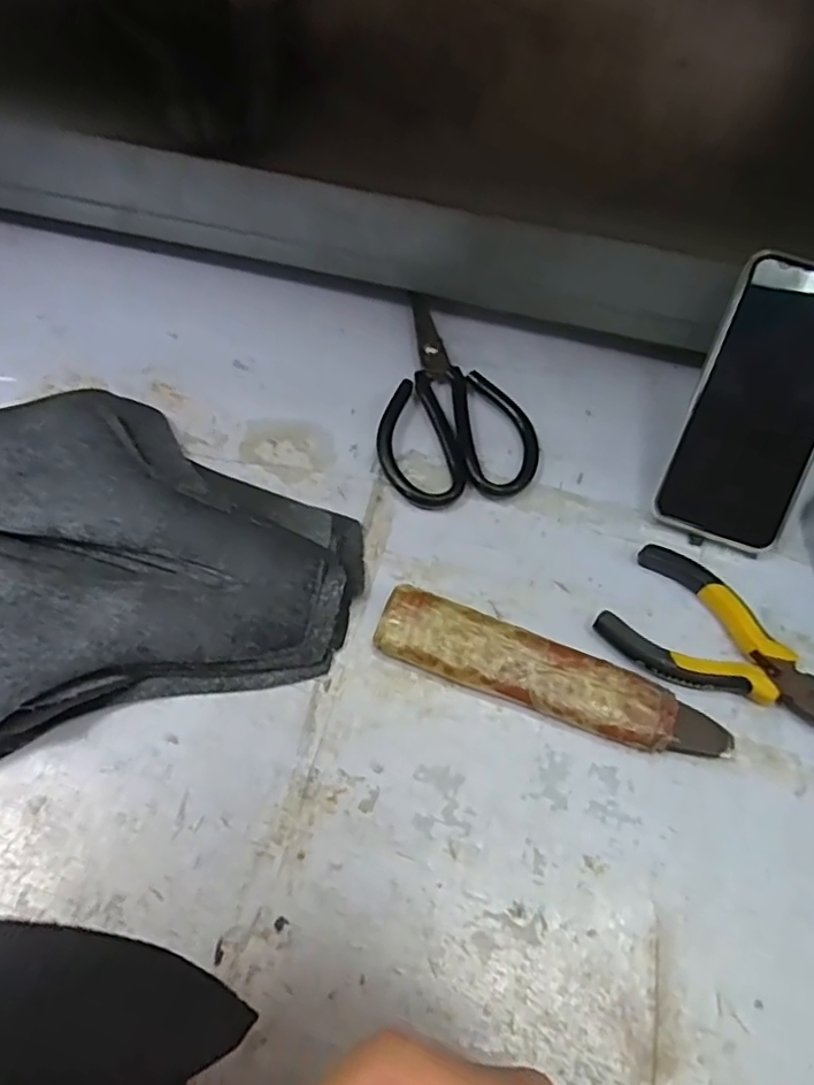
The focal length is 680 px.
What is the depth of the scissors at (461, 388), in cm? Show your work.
Edges: (421, 297), (421, 508)
Real size parallel to the image plane: about 13.8 cm
Apparent size = 508 - 297 = 211 px
Distance = focal length * real size / apparent size = 680 * 13.8 / 211 = 44.5 cm
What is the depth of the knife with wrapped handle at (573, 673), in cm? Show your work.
Edges: (382, 611), (732, 749)
Real size parallel to the image plane: about 20.1 cm
Apparent size = sqrt((732 - 382)^2 + (749 - 611)^2) = 376 px
Distance = focal length * real size / apparent size = 680 * 20.1 / 376 = 36.4 cm
